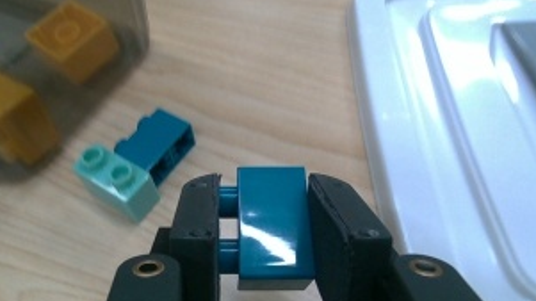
the teal plastic brick @ (x=118, y=182) long side (inches) ... 1.4
the blue block @ (x=155, y=148) measured width (inches) ... 1.0
the blue block @ (x=155, y=148) depth (inches) ... 6.5
Distance (the blue block @ (x=155, y=148), the teal plastic brick @ (x=118, y=182)) (inches) ... 1.0
